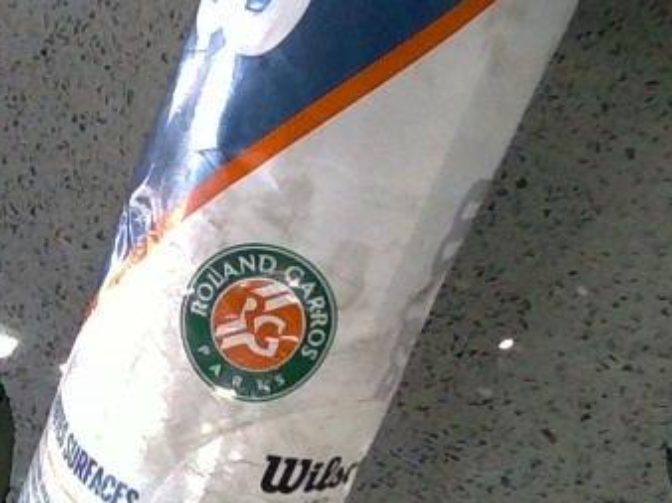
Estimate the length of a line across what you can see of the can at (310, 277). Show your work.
Real size: about 6.3 cm
Edges: (124, 211), (424, 318)
Apparent size = sqrt((424 - 124)^2 + (318 - 211)^2) = 319 px
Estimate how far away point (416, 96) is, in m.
0.134
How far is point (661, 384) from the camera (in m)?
0.192
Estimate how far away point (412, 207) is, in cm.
14.1
